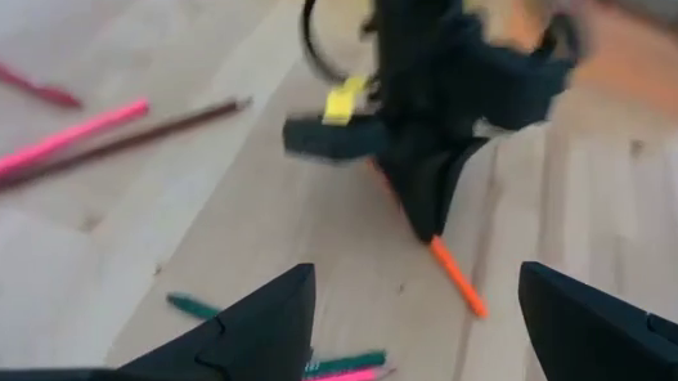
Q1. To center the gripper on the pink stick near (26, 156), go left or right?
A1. left

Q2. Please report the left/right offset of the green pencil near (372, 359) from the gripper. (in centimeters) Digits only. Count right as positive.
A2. -1.7

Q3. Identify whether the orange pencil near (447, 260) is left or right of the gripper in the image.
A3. right

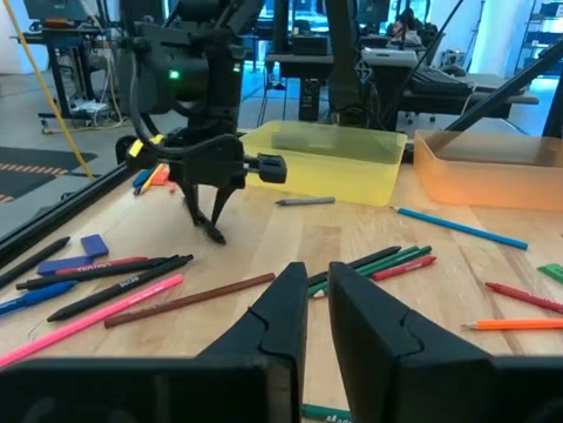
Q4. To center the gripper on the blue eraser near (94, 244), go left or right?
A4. left

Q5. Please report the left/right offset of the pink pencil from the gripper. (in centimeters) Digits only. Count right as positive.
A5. -15.9

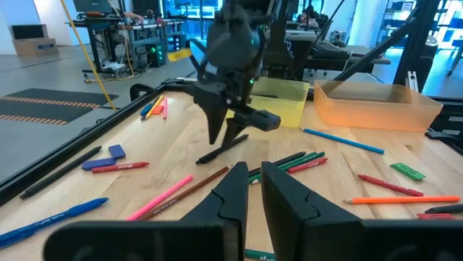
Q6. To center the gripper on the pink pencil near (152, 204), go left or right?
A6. left

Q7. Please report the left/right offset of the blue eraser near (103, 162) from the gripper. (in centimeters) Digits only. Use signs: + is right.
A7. -23.0

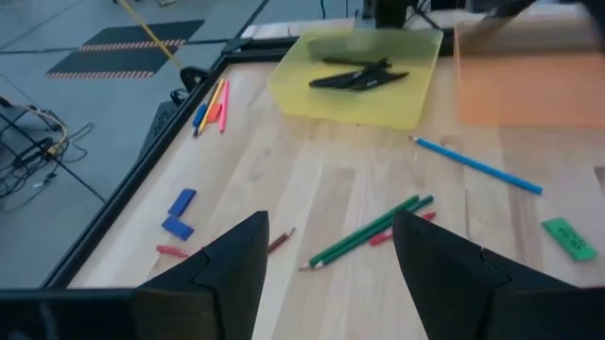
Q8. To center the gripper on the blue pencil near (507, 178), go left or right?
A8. right

